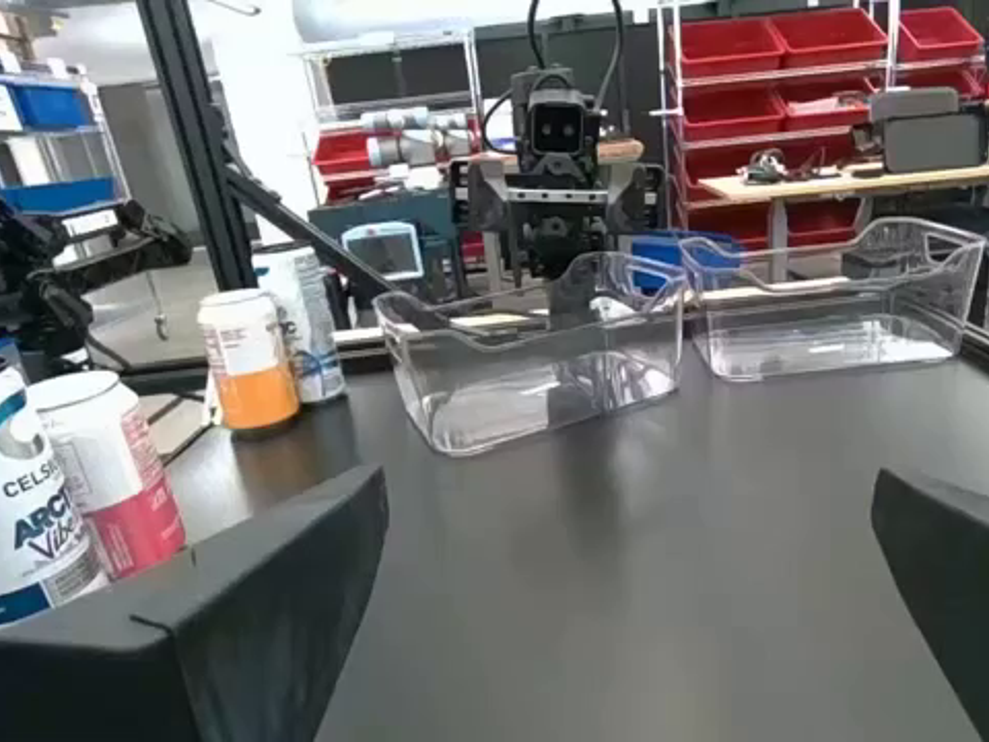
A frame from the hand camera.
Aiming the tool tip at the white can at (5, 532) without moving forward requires 28.3cm left and 12.8cm down.
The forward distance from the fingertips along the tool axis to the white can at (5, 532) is 17.7cm.
